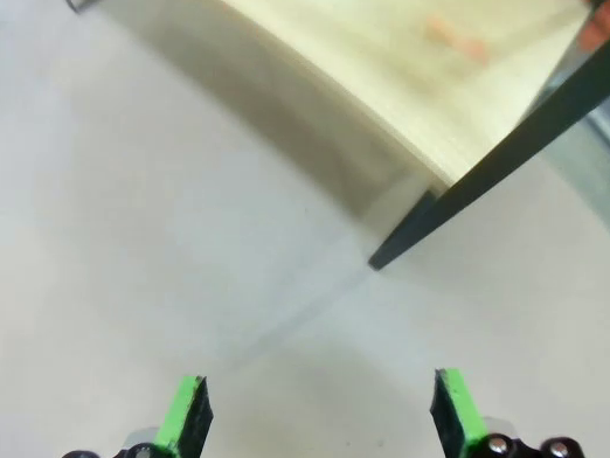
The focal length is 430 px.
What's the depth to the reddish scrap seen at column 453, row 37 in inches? 7.4
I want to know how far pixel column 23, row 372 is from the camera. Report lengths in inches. 12.4
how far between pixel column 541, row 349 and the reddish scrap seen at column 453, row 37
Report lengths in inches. 10.1
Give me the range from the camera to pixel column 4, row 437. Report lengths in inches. 11.8
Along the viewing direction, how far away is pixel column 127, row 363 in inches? 12.5
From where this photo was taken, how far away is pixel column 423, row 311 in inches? 12.6
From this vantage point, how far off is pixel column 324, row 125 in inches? 14.1
